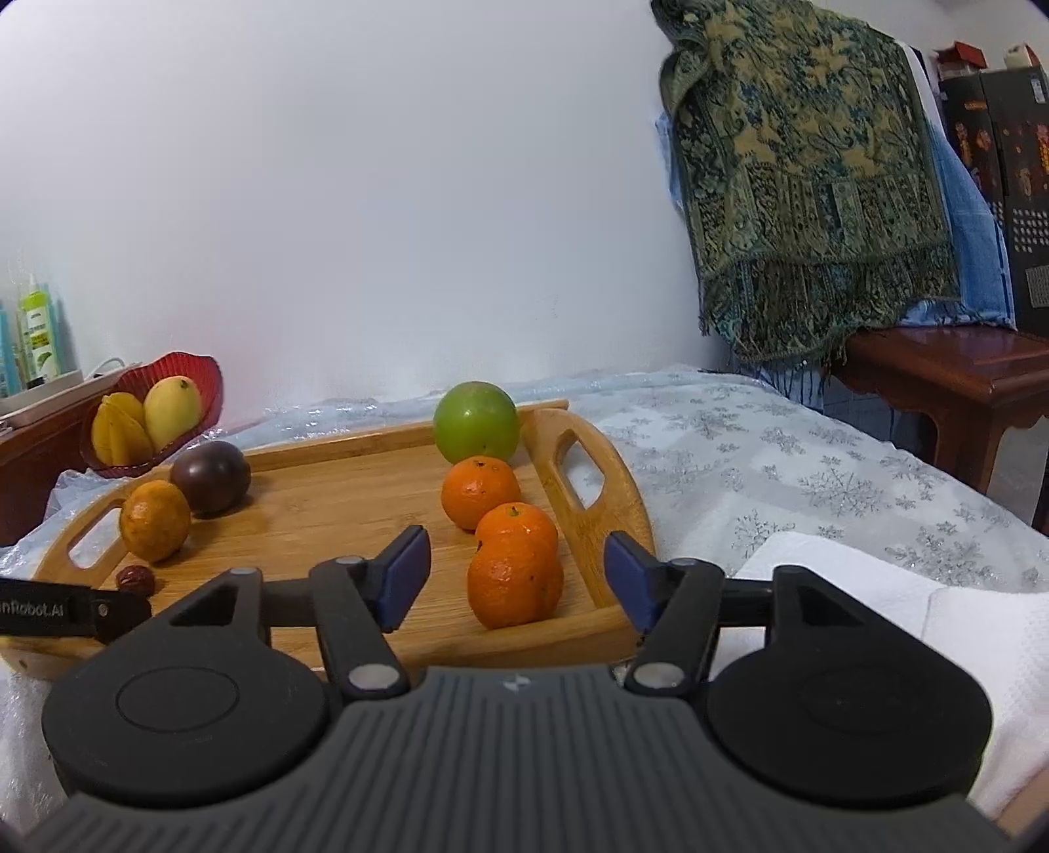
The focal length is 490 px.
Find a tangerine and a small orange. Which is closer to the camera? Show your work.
Tangerine: pixel (515, 581), depth ≈ 16.7 cm
Small orange: pixel (478, 484), depth ≈ 24.5 cm
Comparison: 16.7 < 24.5
Closer: tangerine
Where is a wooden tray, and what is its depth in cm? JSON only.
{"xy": [326, 499], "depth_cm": 31.1}
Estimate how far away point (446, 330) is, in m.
0.713
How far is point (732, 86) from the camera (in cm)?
55.5
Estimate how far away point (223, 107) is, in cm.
55.7
